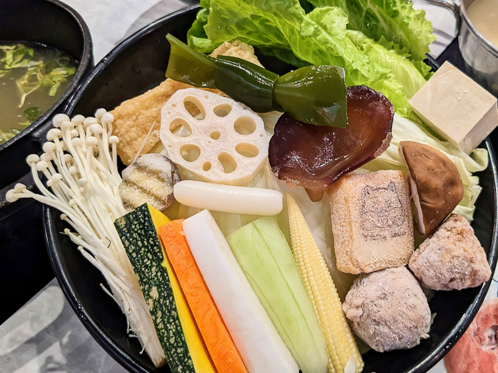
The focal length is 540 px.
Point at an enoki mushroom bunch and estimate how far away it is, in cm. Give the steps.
Position in the image: (91, 209)
Endpoints: (56, 116), (155, 364)
Apparent size = √((155 − 56)² + (364 − 116)²) = 267 px
True size ≈ 12.7 cm
Distance from the camera = focal length × true size ÷ apparent size = 540 × 12.7 ÷ 267 = 25.7 cm
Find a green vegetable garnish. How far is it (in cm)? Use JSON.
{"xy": [320, 19], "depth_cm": 29.0}
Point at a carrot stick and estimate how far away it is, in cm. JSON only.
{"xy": [205, 309], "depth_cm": 22.3}
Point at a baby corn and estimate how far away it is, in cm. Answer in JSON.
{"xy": [324, 298], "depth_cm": 23.5}
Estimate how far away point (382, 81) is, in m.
0.293
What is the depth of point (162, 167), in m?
0.262
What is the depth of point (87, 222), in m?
0.254
